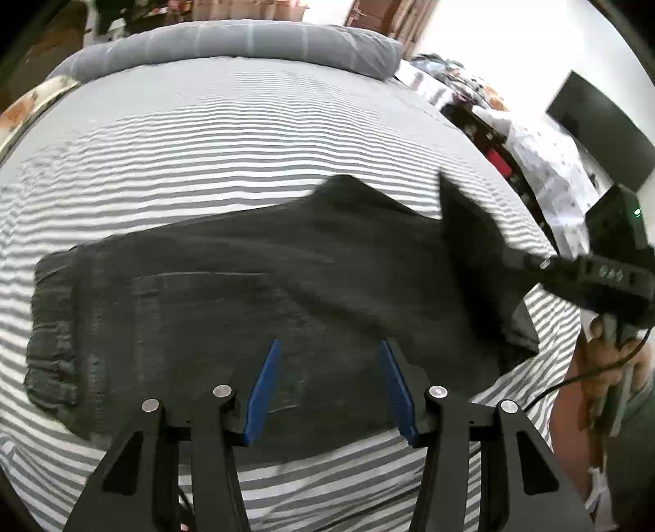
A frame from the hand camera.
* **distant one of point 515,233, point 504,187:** point 504,187
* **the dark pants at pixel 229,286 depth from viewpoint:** 18.6 centimetres
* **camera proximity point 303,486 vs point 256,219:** point 303,486
